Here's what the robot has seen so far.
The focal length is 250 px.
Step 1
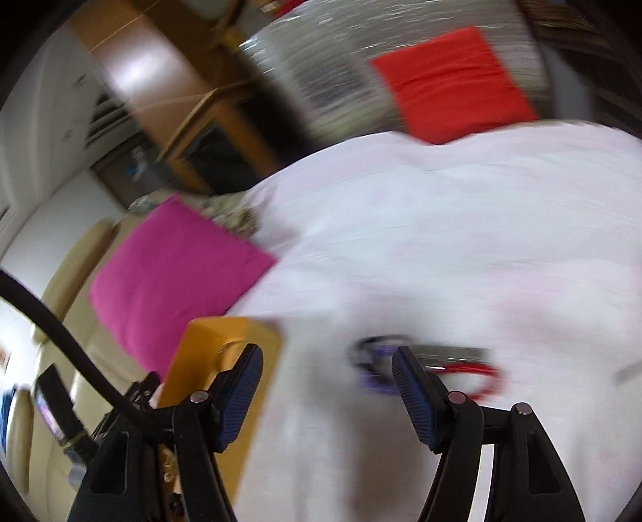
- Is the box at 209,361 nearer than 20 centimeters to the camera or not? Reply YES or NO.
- NO
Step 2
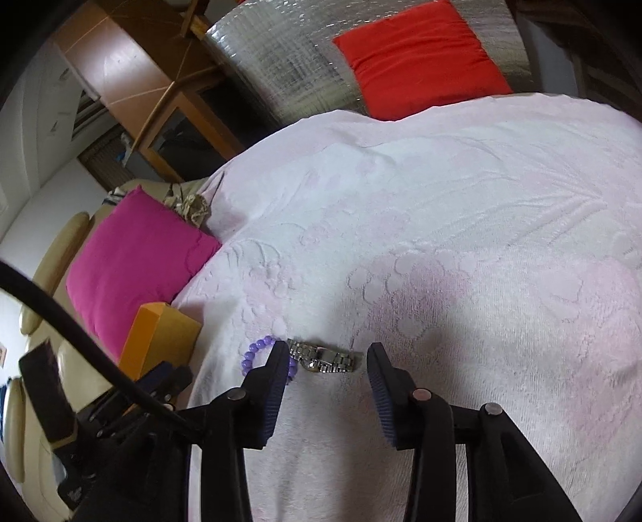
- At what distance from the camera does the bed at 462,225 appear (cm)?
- around 18.1 centimeters
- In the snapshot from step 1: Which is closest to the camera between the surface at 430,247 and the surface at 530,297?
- the surface at 530,297
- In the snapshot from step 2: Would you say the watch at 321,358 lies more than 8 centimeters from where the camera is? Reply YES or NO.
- YES
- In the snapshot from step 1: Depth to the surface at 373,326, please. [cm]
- around 25.9 centimeters
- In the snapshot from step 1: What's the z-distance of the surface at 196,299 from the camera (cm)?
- around 42.9 centimeters
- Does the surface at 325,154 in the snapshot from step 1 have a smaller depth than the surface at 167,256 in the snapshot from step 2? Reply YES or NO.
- NO
